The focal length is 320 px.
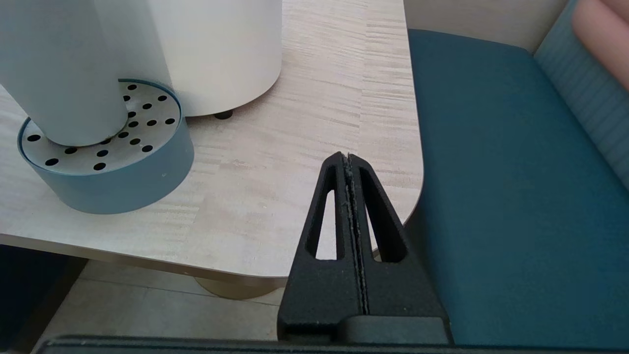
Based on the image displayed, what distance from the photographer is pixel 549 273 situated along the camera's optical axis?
58.8 centimetres

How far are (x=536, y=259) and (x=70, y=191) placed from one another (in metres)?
0.728

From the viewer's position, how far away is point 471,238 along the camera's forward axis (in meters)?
0.626

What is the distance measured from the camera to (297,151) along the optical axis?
1.047ft

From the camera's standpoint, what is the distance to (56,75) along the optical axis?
0.200 meters

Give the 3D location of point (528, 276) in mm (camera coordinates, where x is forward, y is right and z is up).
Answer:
(582, 395, -182)

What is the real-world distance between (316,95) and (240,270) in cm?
23.1

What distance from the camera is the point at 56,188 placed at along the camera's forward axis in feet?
0.782

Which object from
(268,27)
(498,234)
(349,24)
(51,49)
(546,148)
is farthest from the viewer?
(546,148)

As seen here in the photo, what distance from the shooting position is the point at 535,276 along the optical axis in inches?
22.95

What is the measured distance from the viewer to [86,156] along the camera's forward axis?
0.236m

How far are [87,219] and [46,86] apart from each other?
107 mm

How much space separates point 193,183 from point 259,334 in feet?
2.517

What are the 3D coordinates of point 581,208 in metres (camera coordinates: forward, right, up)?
(0.698, 0.593, -0.067)

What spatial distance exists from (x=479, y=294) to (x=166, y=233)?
53.1 centimetres

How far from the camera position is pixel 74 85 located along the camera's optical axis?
210 mm

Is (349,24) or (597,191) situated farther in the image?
(597,191)

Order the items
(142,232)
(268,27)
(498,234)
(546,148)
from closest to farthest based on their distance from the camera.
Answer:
(142,232), (268,27), (498,234), (546,148)

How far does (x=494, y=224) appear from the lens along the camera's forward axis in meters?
0.650

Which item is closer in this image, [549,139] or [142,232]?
[142,232]

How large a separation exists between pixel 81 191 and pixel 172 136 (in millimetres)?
76

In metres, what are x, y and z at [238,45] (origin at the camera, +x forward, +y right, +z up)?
(0.295, -0.073, 0.125)

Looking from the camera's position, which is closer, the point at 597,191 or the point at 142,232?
the point at 142,232
